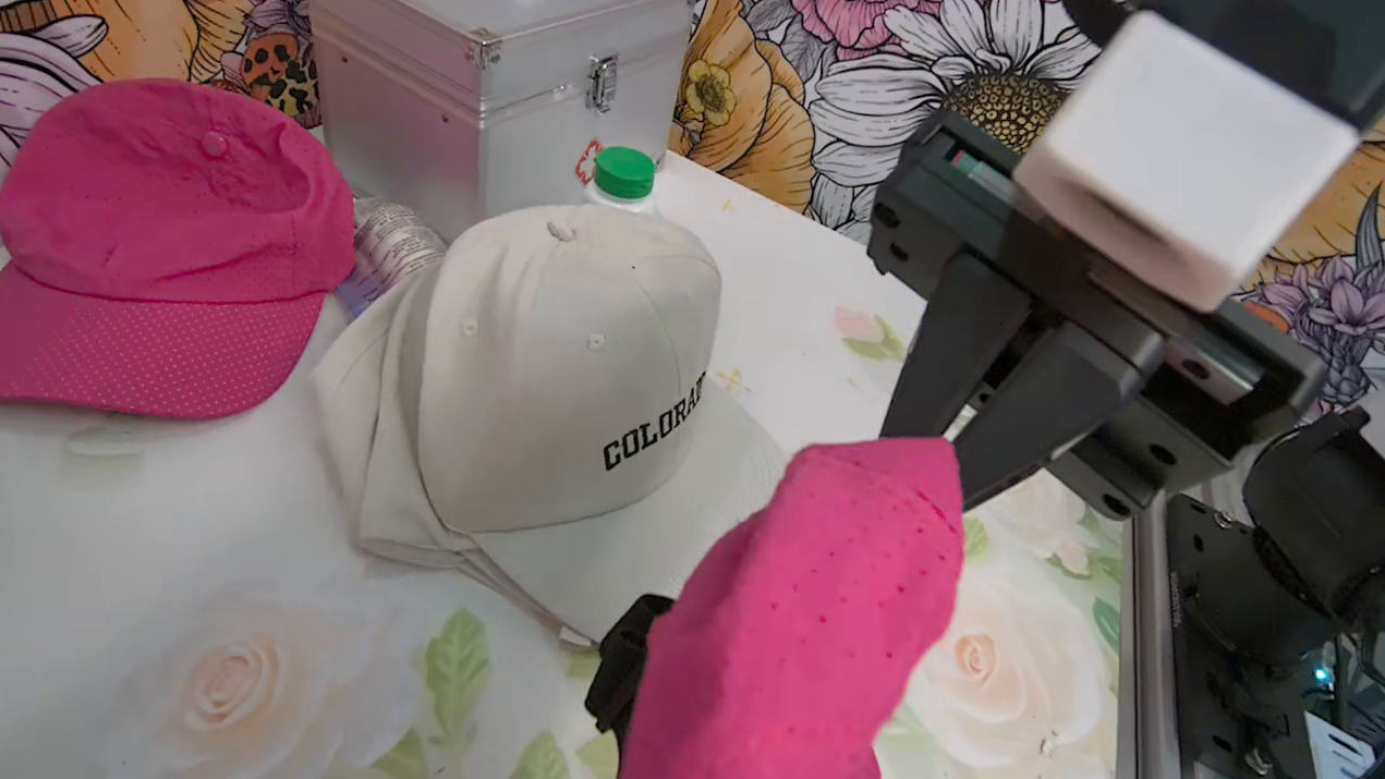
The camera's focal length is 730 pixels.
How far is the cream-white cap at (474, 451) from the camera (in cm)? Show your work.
Real size: about 18.7 cm
Opposite edges: (348, 496), (706, 371)
Apparent size = sqrt((706 - 348)^2 + (496 - 371)^2) = 379 px
Distance = focal length * real size / apparent size = 730 * 18.7 / 379 = 36.0 cm
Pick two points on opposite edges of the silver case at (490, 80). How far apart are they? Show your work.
Real size: about 28.1 cm
Opposite edges: (321, 101), (683, 57)
Apparent size = sqrt((683 - 321)^2 + (101 - 57)^2) = 365 px
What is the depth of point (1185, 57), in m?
0.097
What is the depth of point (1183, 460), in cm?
18.2
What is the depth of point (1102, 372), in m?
0.157
